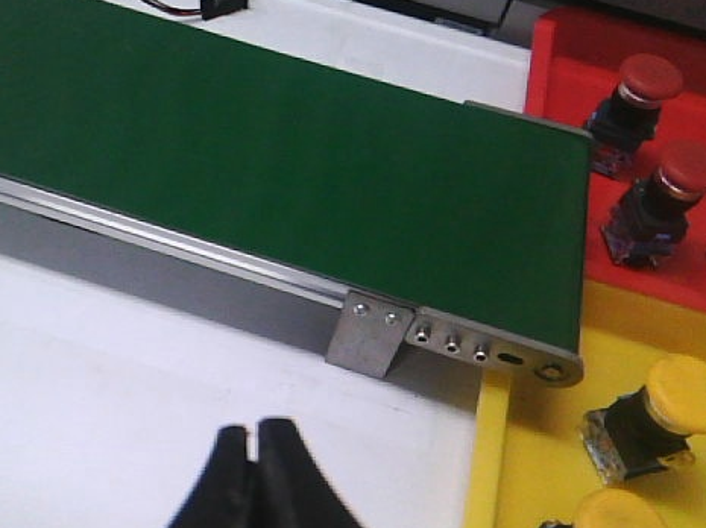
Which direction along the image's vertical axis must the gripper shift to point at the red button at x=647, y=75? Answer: up
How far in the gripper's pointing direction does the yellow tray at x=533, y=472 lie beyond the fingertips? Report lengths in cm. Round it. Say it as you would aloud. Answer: twenty-three centimetres
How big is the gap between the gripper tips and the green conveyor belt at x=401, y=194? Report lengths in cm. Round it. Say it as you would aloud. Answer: thirty centimetres
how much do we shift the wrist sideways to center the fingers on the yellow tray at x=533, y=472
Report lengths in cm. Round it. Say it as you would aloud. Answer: right fourteen centimetres
